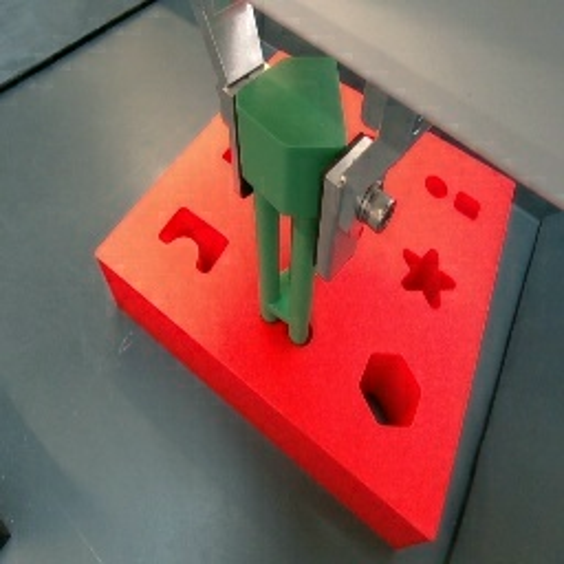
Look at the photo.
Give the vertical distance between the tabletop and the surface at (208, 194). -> 0.049 meters.
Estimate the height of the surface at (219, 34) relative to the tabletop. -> 0.168 meters.
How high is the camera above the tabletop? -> 0.234 meters.
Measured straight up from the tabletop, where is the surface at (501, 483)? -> 0.019 meters.
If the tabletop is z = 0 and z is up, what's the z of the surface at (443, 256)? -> 0.049 meters.
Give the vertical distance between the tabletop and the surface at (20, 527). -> 0.000 meters.
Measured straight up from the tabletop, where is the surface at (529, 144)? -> 0.196 meters.
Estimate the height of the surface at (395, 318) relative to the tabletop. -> 0.049 meters.
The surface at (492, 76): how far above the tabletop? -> 0.201 meters.
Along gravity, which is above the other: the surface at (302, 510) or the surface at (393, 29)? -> The surface at (393, 29).
